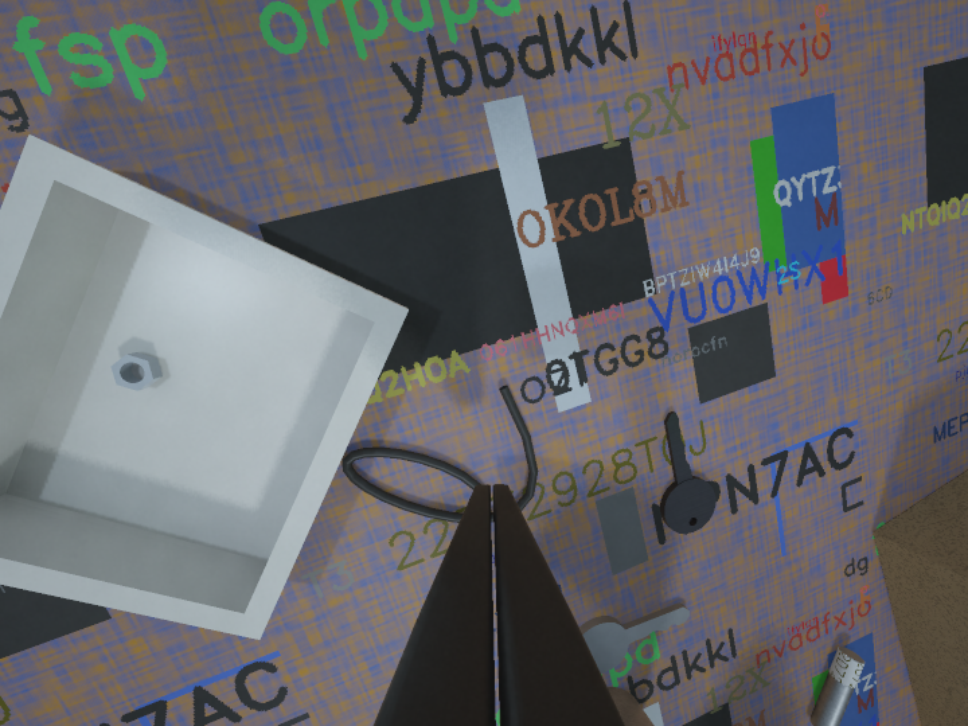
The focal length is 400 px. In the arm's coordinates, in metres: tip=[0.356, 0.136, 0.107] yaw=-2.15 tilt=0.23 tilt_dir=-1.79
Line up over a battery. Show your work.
Battery: at (838, 689)
Spot straight below the gripper: (476, 459)
Gap right in the picture ≈ 0.187 m
Gap up in the picture ≈ -0.139 m
Picture right, in the arm's axes = (cos(yaw), sin(yaw)) = (cos(-2.15), sin(-2.15)) = (-0.547, -0.837)
Picture up, in the arm's axes = (-sin(yaw), cos(yaw)) = (0.837, -0.547)
Move = gap right × picture right + gap up × picture up = 0.187 × (-0.547, -0.837) + (-0.139) × (0.837, -0.547) = (-0.219, -0.080) m
Goal = tip + move = (0.356, 0.136) + (-0.219, -0.080) = (0.137, 0.056) m
Distance to move = √((-0.219)² + (-0.080)²) = 0.233 m
Lined up before the move (within 0.02 m)? 0.233 ≥ 0.02, so no
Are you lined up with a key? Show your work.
Key: at (684, 487)
Spot straight below the gripper: (476, 459)
Gap right in the picture ≈ 0.091 m
Gap up in the picture ≈ -0.020 m
Picture right, in the arm's axes = (cos(yaw), sin(yaw)) = (cos(-2.15), sin(-2.15)) = (-0.547, -0.837)
Picture up, in the arm's axes = (-sin(yaw), cos(yaw)) = (0.837, -0.547)
Move = gap right × picture right + gap up × picture up = 0.091 × (-0.547, -0.837) + (-0.020) × (0.837, -0.547) = (-0.067, -0.065) m
Goal = tip + move = (0.356, 0.136) + (-0.067, -0.065) = (0.289, 0.071) m
Distance to move = √((-0.067)² + (-0.065)²) = 0.093 m
Lined up (within 0.02 m)? 0.093 ≥ 0.02, so no
